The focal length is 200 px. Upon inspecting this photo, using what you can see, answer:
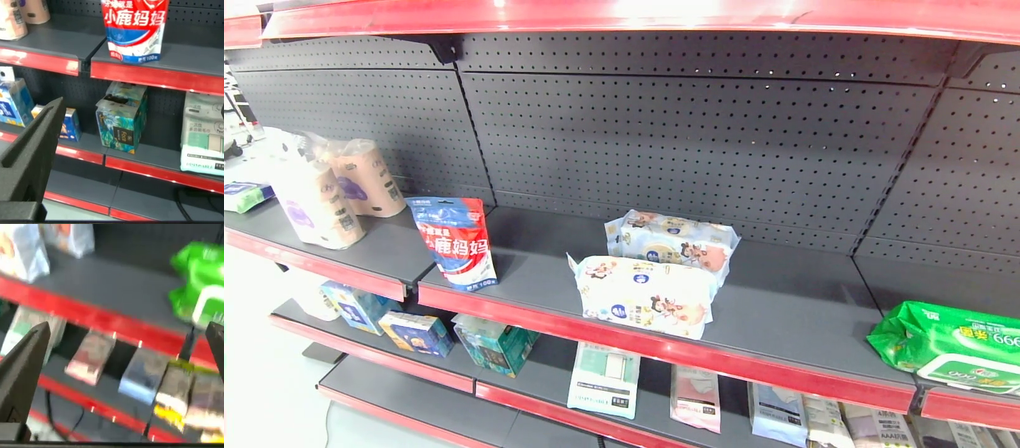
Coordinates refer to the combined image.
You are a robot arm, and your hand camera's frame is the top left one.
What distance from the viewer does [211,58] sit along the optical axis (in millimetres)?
482

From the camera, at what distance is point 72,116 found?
73.9 centimetres

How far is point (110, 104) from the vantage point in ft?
2.18

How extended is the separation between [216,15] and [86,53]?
0.41m

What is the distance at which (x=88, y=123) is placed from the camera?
0.87 meters

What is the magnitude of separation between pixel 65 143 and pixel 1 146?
24.39 inches

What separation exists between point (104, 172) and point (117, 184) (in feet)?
0.31

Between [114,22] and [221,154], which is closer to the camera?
[114,22]

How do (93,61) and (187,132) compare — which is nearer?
(93,61)

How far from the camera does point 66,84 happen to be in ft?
3.04

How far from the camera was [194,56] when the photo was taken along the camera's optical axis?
1.621 feet

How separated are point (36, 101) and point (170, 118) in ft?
2.12

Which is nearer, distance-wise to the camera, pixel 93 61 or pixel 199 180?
pixel 93 61

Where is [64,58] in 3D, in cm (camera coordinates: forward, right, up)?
(51.7, -11.2, 13.0)

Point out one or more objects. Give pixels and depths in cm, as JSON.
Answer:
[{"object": "teal box", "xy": [120, 121], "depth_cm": 66.0}]

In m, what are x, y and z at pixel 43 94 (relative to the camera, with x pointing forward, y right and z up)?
(1.004, -0.316, 0.083)

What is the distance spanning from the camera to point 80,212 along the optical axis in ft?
3.46

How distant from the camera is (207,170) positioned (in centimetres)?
65.8
